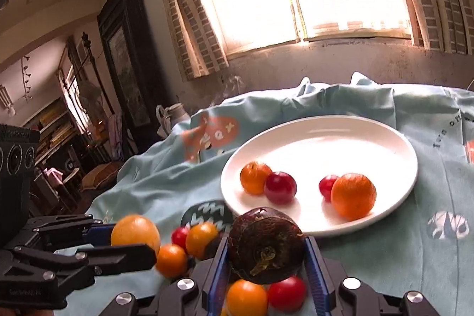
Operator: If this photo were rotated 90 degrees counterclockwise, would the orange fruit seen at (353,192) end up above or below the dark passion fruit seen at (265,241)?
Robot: above
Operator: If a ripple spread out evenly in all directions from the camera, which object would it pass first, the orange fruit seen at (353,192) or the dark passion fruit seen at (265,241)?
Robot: the dark passion fruit
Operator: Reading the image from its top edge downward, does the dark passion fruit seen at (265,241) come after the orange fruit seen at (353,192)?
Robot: yes
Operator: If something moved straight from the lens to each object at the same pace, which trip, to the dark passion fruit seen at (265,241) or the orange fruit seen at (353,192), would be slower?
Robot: the orange fruit
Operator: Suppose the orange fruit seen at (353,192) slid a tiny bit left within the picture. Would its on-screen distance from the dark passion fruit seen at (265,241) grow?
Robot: no
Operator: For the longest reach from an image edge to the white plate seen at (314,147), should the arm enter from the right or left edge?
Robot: left
